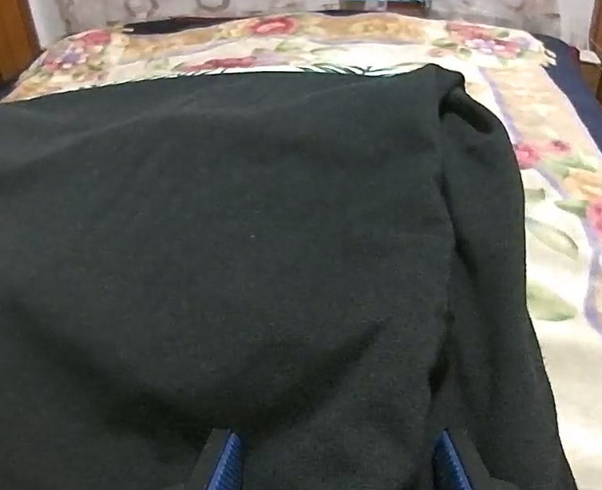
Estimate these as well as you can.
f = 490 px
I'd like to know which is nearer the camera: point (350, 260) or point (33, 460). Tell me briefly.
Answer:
Point (33, 460) is closer.
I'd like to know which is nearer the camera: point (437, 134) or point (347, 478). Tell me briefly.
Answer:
Point (347, 478) is closer.
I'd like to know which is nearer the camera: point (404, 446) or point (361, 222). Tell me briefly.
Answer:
Point (404, 446) is closer.
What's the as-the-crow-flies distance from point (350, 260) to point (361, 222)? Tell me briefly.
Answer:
Around 1.8cm, point to point.
